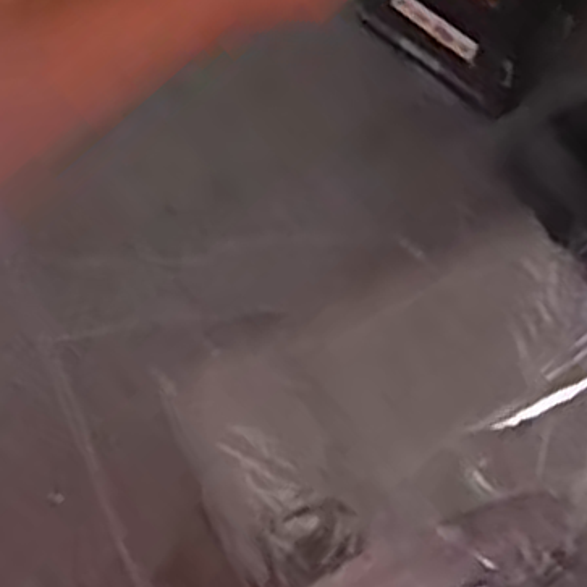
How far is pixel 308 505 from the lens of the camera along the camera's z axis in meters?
0.443

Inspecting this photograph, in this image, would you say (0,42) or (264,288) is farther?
(264,288)

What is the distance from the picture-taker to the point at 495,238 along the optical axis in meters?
0.458

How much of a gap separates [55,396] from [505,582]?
0.595 feet

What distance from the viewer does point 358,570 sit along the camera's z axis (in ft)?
1.433

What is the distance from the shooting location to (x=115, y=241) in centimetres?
45.3

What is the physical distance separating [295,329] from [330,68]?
0.353ft

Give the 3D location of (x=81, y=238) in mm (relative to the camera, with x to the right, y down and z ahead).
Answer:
(-83, -22, 450)

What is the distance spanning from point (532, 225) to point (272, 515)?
0.150 m

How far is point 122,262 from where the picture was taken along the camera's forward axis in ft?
1.486

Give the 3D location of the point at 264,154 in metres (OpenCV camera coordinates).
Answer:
(-0.012, -0.057, 0.467)

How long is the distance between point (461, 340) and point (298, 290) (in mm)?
67

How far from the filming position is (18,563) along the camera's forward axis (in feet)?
1.422

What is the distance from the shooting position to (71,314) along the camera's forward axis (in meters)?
0.448

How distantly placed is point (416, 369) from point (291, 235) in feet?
0.237

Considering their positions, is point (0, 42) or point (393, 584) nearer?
point (0, 42)

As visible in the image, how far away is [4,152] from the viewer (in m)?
0.337

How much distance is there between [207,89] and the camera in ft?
1.518

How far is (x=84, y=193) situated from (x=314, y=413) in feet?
0.406

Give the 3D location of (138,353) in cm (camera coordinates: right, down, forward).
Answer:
(-6.0, 2.3, 45.0)
